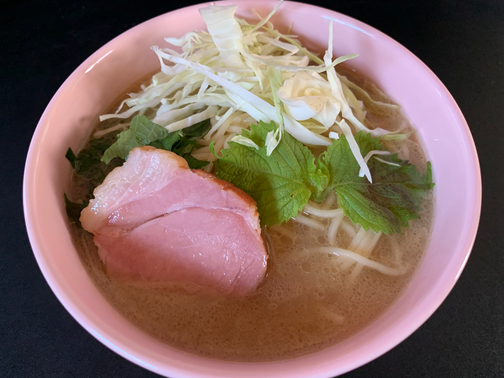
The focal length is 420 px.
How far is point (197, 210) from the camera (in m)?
0.18
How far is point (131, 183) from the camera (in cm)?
18.1
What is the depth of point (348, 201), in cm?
18.8
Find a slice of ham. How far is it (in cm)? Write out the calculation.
Position in the image: (175, 224)
Edges: (95, 194), (266, 259)
Size in pixels = √((266 − 95)² + (259 − 194)²) = 183 px
True size ≈ 8.0 cm
Depth = focal length × true size ÷ size in pixels = 420 × 8.0 ÷ 183 = 18.4 cm
